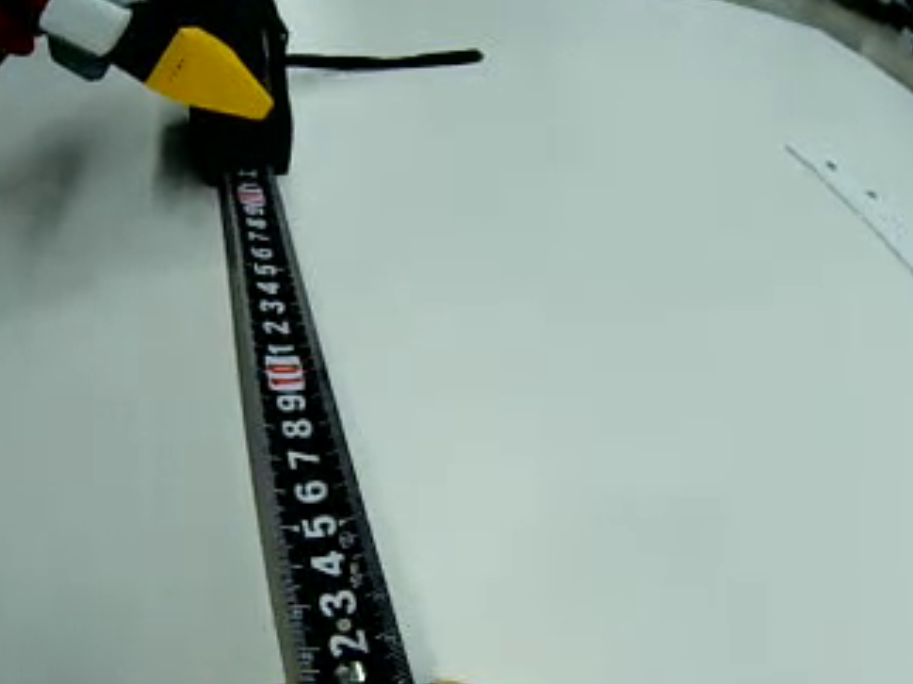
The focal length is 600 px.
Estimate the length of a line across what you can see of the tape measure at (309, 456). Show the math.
Actual size: about 2.4 cm
Opposite edges: (255, 472), (345, 447)
Size in pixels = sqrt((345 - 255)^2 + (472 - 447)^2) = 93 px
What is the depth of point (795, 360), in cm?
19.3
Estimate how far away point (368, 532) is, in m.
0.141
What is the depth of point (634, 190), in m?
0.257
